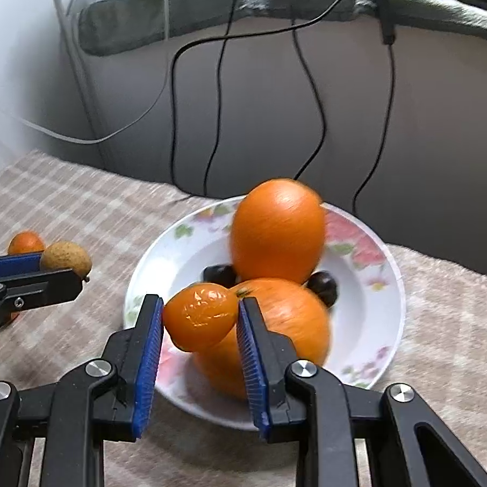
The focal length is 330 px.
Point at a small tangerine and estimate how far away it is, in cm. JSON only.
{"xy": [200, 317], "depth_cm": 11.0}
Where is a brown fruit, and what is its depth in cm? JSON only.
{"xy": [65, 257], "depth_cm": 17.3}
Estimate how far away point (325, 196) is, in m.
0.400
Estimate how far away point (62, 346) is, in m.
0.221
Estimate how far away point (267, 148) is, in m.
0.409
